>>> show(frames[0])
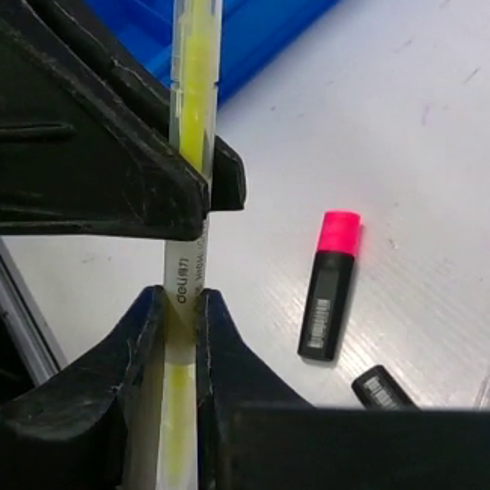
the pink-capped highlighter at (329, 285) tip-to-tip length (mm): 104
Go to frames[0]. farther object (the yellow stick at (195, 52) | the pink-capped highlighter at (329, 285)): pink-capped highlighter
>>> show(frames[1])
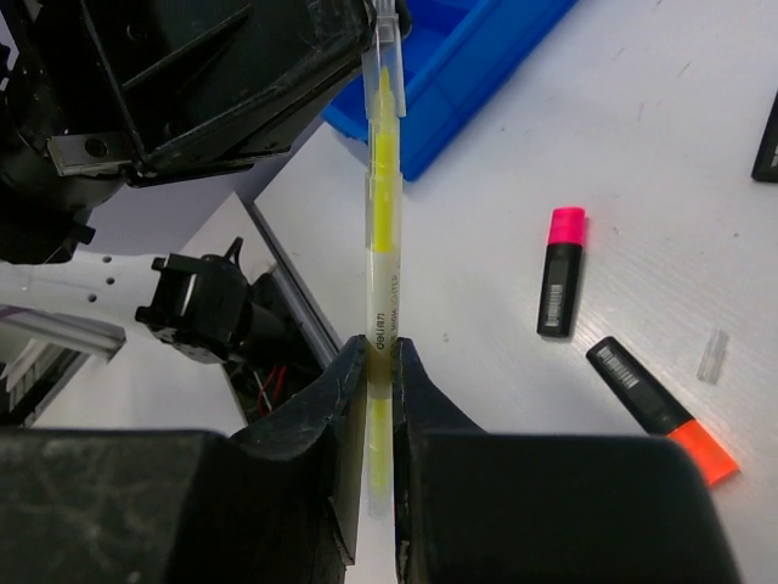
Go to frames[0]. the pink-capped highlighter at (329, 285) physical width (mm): 28
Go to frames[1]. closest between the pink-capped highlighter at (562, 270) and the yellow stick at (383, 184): yellow stick
